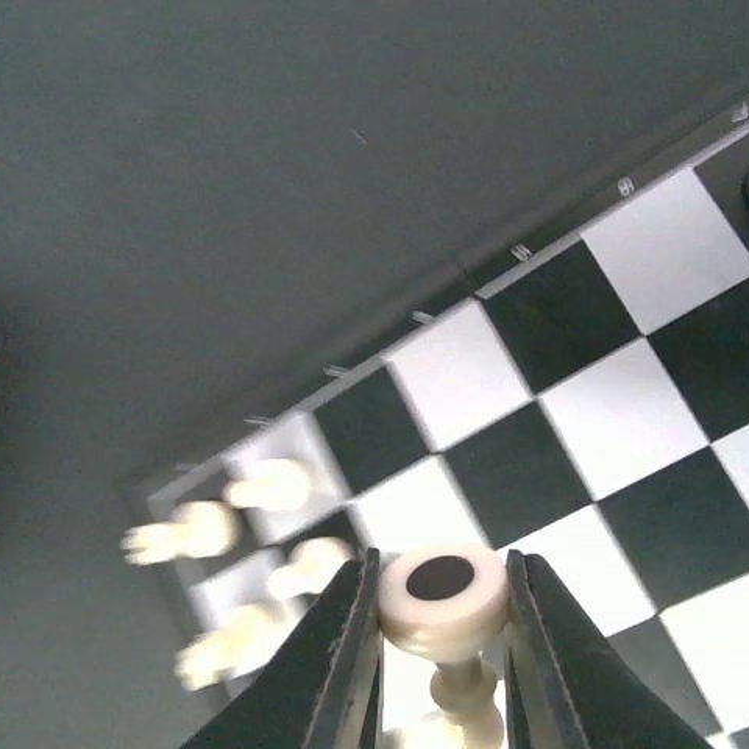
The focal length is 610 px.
What does the white pawn seen at (280, 487) measure lengthwise in metres? Answer in JSON.
Answer: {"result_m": 0.025}
What's the z-distance of the white pawn seen at (280, 487) from the camera in metres? Answer in JSON.
Answer: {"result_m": 0.181}
Estimate the white pawn seen at (280, 487)'s real width, not how big it looks in the image. Give it in metres. Answer in JSON.
Answer: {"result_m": 0.016}
Guess how far the black-and-grey checkerboard is from the lens. Give it in metres. Answer in JSON.
Answer: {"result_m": 0.158}
